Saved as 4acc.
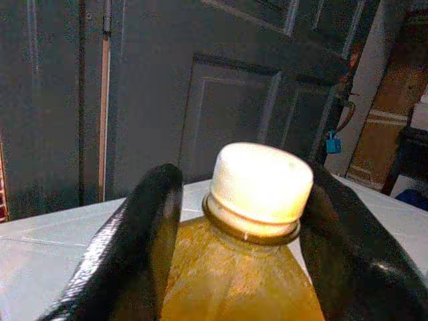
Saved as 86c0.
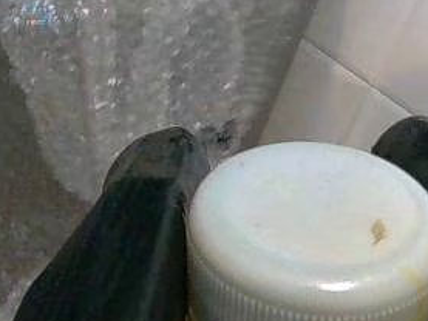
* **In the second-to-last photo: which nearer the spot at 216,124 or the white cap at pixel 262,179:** the white cap at pixel 262,179
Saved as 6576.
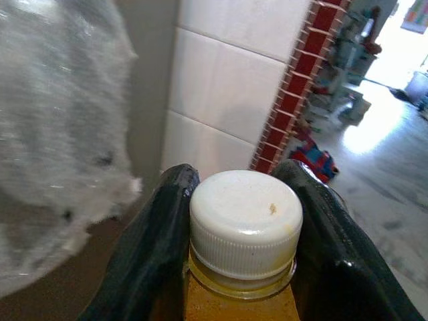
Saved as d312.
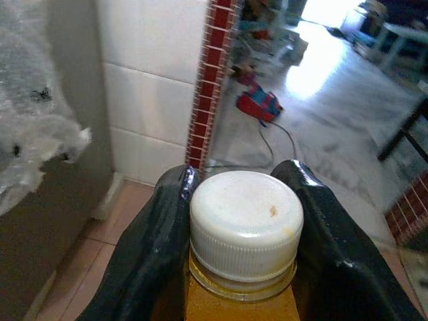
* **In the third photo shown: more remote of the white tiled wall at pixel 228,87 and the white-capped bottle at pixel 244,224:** the white tiled wall
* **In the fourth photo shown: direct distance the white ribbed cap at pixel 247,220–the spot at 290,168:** 30 mm
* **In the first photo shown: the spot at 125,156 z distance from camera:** 406 mm
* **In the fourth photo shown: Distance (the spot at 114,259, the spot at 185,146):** 903 mm
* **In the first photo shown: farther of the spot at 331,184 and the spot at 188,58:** the spot at 188,58
